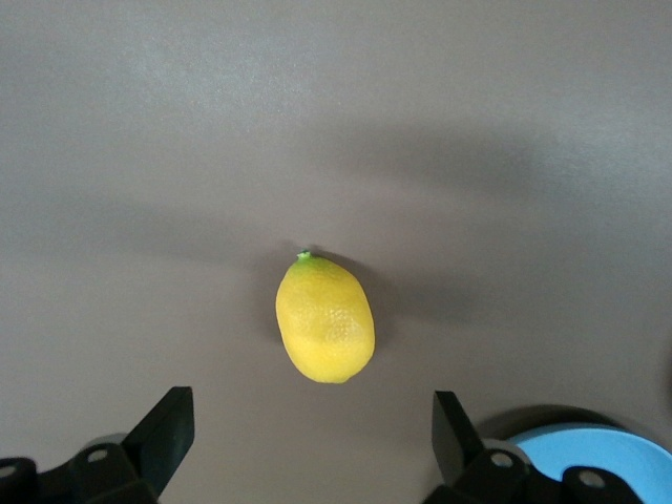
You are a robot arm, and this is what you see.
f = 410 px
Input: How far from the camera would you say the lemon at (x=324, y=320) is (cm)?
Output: It's about 25.0cm away.
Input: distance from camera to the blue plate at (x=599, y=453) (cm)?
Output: It's about 33.4cm away.
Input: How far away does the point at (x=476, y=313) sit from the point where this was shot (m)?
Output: Roughly 0.305m from the viewpoint.
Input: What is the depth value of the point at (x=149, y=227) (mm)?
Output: Approximately 290mm.
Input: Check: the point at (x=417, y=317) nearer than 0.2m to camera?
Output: Nope.
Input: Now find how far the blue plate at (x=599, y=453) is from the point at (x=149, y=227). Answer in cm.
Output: The distance is about 39.9cm.
